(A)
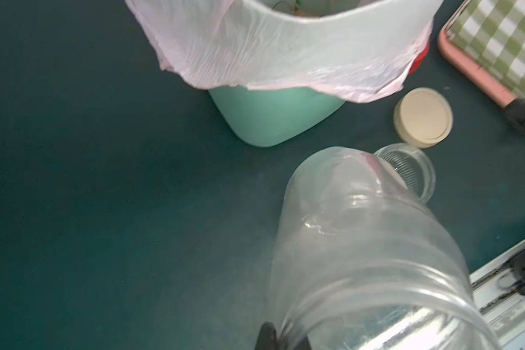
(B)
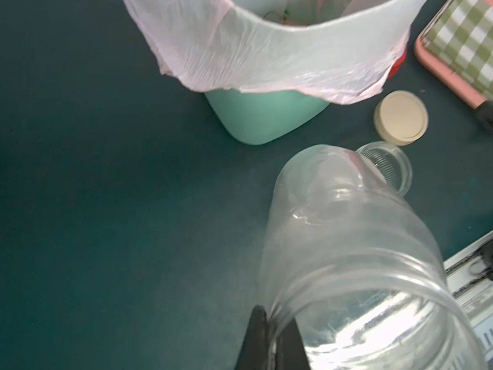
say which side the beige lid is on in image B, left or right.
right
